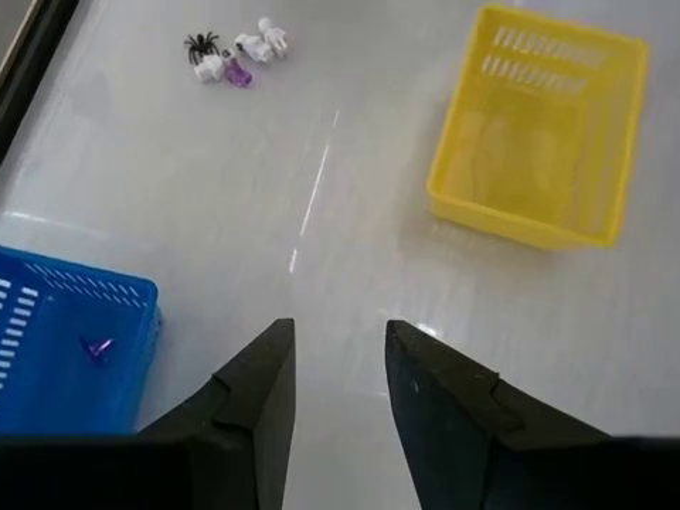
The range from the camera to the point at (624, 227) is 13.4 inches.
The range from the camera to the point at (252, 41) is 14.1 inches.
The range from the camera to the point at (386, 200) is 13.3 inches.
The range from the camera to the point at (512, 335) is 12.4 inches.
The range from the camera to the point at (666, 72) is 14.9 inches.
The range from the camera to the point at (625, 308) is 12.8 inches.
